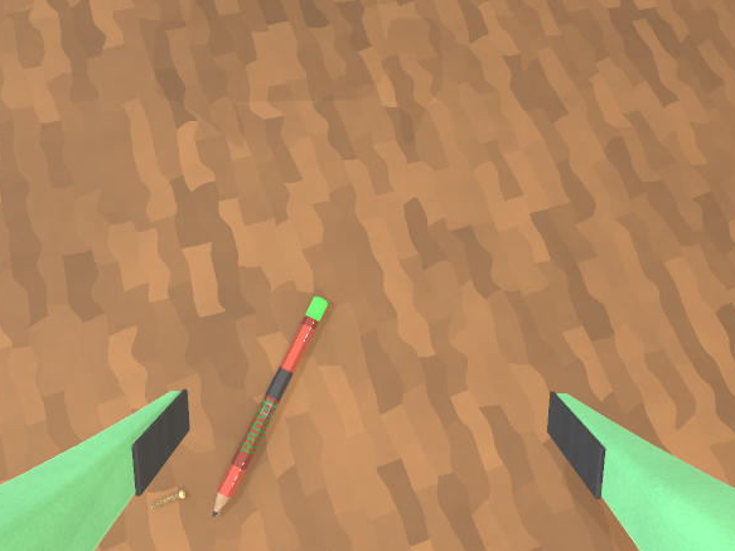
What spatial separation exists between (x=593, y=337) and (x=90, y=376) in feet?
1.109

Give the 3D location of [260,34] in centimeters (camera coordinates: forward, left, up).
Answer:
(40.5, 8.5, 19.1)

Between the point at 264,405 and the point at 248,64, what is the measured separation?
259mm

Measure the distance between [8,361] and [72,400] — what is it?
0.050 metres

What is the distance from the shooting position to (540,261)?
367mm

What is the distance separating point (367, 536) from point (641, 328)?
0.768 feet

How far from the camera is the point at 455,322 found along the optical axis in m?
0.351

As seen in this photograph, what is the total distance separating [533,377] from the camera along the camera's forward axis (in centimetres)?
34.4

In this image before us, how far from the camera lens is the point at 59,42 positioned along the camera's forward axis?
392 mm

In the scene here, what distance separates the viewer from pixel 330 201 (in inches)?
14.56

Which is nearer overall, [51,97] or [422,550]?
[422,550]

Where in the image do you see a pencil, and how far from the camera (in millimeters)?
(269, 404), 318 millimeters

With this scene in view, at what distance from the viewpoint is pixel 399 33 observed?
414mm

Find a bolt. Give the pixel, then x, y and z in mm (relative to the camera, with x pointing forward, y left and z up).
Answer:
[169, 499], at (305, 120, -136)

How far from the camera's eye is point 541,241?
1.220ft

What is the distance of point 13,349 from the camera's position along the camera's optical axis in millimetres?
327

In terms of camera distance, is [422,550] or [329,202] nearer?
[422,550]

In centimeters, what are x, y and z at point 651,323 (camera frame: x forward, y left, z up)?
(36.0, -20.1, -3.4)
